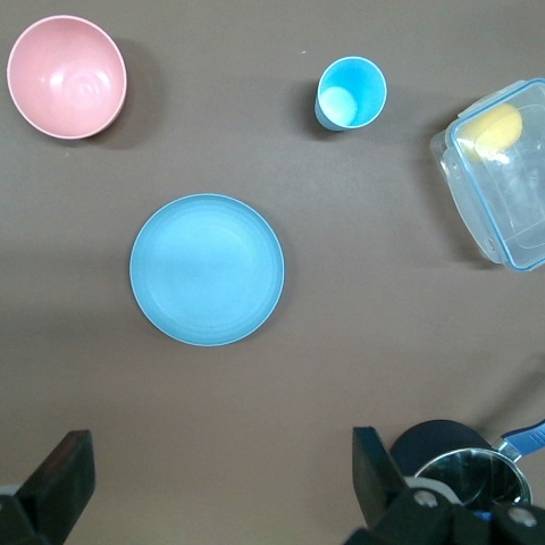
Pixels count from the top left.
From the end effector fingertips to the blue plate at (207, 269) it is 17 inches.
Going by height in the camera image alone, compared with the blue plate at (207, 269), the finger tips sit lower.
